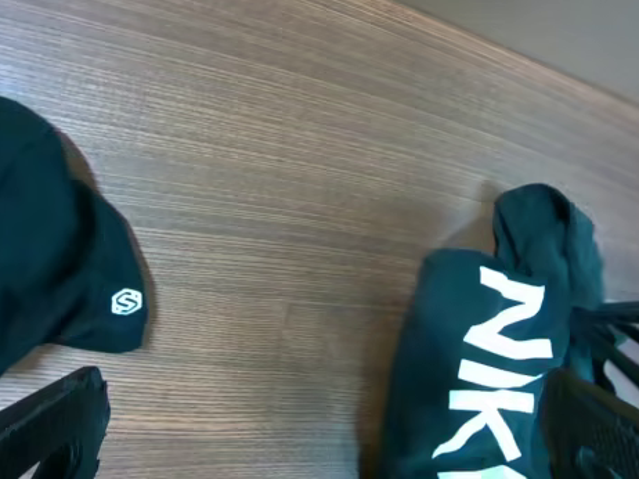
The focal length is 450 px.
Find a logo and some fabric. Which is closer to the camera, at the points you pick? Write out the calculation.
Logo: at (127, 298), depth ≈ 28.6 cm
Fabric: at (484, 338), depth ≈ 34.0 cm
Depths: 28.6 < 34.0
Answer: logo
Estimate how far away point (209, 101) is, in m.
0.338
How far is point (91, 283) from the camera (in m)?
0.280
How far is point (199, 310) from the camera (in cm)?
32.0
